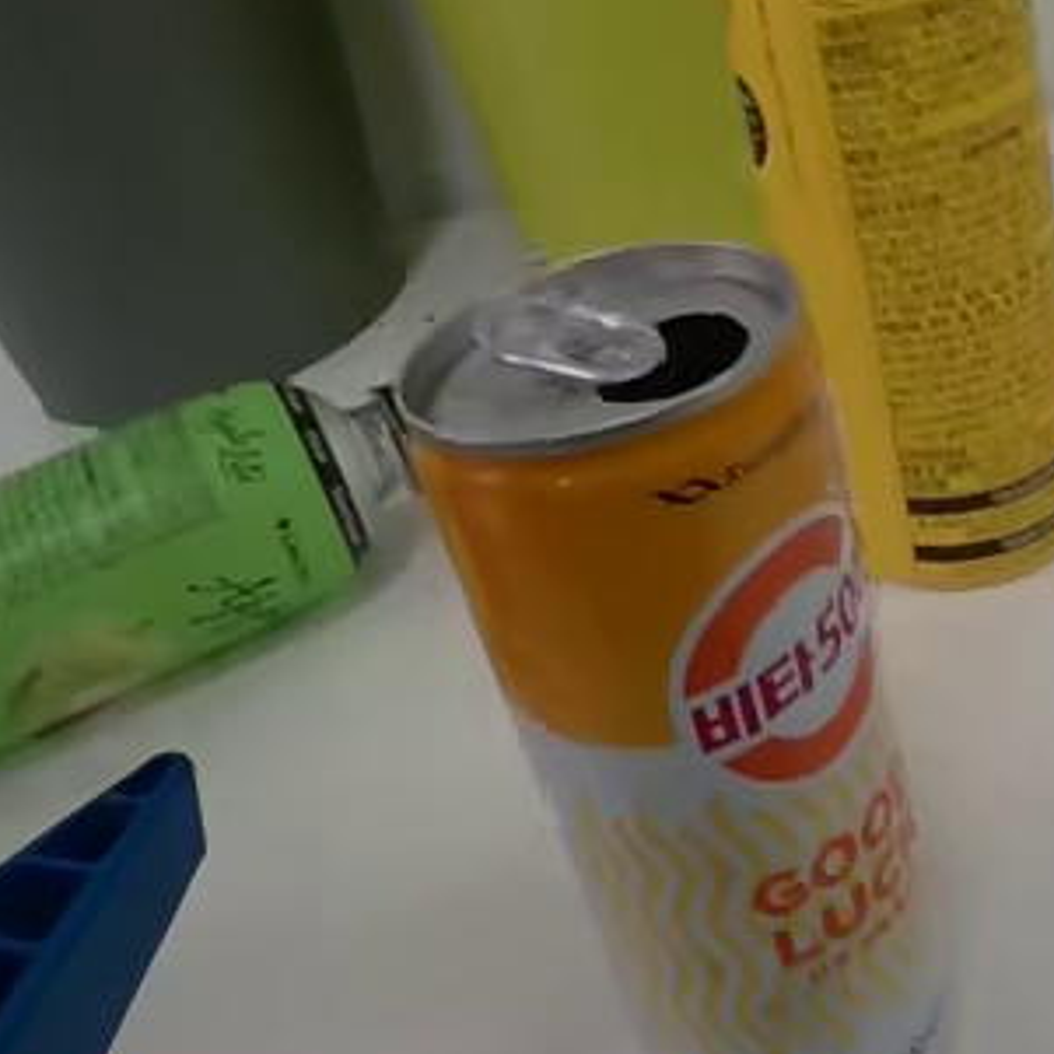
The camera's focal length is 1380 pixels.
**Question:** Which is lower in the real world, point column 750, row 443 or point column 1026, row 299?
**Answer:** Point column 1026, row 299.

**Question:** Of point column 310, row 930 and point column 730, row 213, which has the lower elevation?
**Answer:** Point column 310, row 930.

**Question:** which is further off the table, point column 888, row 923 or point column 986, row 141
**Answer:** Point column 986, row 141.

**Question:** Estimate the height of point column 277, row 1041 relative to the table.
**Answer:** 0 mm.

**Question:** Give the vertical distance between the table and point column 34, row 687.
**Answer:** 23 mm.

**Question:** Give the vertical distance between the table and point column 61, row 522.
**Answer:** 57 mm.

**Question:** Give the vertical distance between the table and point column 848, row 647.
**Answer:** 89 mm.

